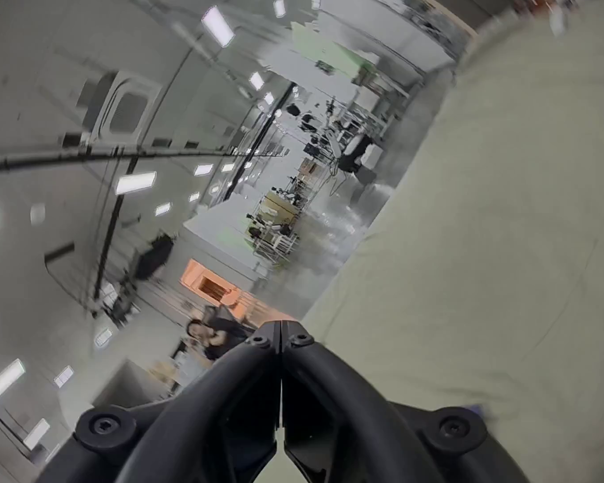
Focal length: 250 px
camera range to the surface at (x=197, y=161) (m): 6.82
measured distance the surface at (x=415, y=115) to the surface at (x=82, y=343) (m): 8.77
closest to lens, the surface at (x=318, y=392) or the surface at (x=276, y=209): surface at (x=318, y=392)
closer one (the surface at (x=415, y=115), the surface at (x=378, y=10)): surface at (x=378, y=10)
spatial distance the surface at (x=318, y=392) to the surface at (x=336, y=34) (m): 4.32
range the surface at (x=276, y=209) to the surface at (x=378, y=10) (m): 5.41
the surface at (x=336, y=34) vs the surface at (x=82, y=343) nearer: surface at (x=336, y=34)
